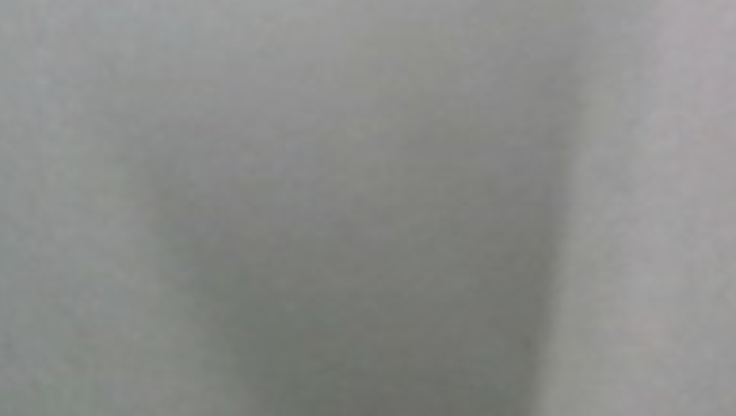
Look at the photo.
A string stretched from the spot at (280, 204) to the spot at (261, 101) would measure 6mm.
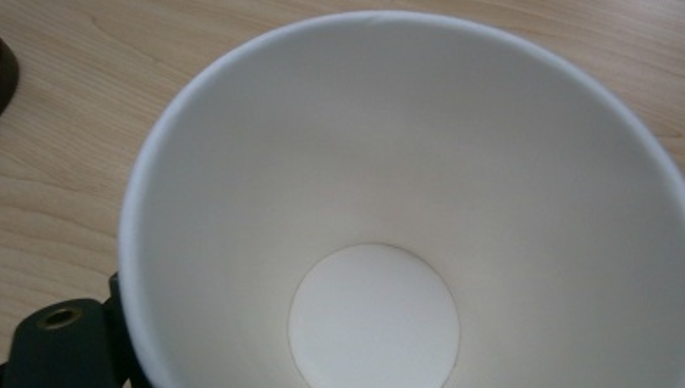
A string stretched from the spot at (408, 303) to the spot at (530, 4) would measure 224mm.
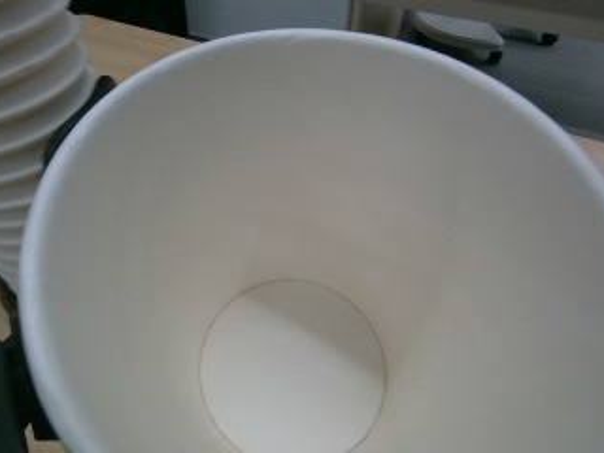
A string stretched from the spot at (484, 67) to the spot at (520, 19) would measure 497mm.
